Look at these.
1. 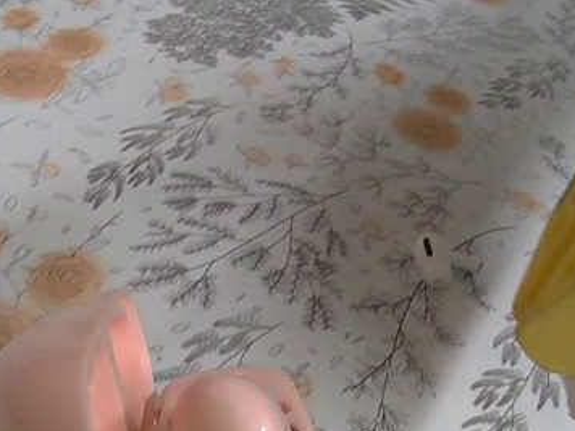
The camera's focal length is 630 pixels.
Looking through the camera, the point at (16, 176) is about 10.7in away.
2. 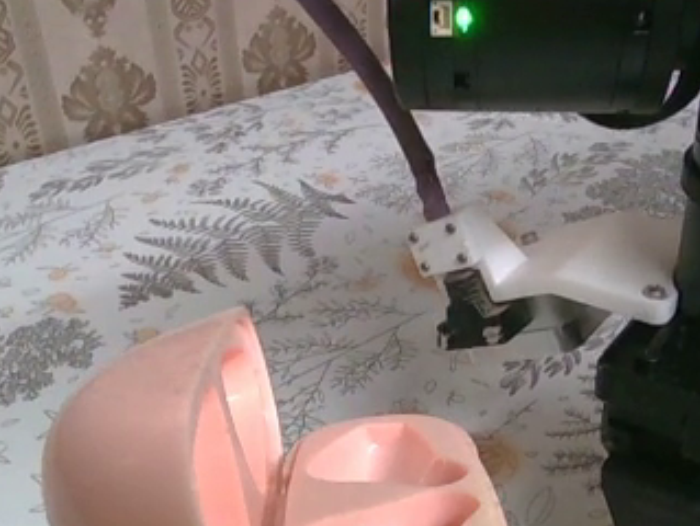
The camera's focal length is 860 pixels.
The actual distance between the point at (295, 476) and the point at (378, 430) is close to 0.5in.
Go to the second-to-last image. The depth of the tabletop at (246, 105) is 13.7in.
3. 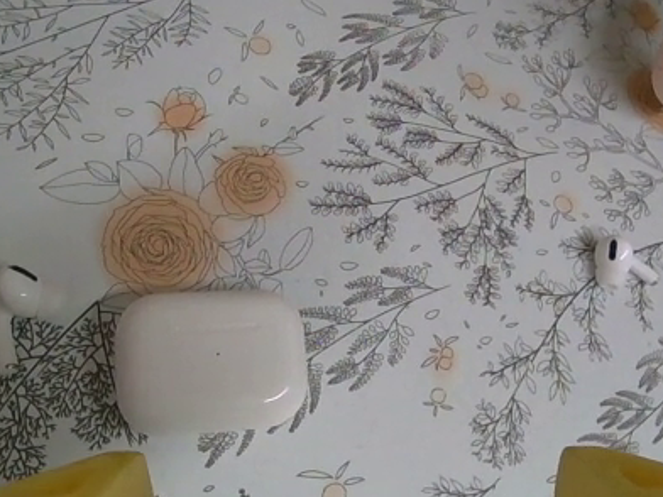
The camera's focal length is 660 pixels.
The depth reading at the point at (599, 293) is 10.9in.
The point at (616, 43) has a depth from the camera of 13.4in.
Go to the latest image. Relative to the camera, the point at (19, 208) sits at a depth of 8.8in.
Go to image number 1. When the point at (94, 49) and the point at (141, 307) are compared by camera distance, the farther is the point at (94, 49).
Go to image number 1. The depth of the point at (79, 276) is 9.4in.
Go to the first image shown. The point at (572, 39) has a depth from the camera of 19.6in.
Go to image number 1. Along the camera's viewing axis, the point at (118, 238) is 10.2in out.
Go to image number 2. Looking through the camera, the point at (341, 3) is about 27.5in away.
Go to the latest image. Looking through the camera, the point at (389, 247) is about 10.1in away.
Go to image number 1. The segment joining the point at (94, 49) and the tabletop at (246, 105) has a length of 3.6in.
